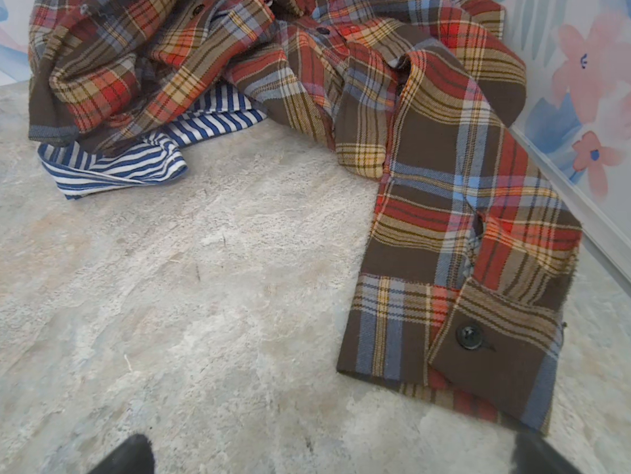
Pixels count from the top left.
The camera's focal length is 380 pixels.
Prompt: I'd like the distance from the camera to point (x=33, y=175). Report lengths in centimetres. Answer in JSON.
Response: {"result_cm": 33.0}

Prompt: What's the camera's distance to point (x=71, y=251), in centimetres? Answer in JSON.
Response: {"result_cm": 27.7}

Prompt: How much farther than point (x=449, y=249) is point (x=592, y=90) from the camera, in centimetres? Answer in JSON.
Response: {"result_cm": 4.7}

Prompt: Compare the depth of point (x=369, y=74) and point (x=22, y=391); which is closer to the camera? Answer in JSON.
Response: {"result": "point (x=22, y=391)"}

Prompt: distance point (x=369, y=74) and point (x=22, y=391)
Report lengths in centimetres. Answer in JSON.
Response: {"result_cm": 29.0}

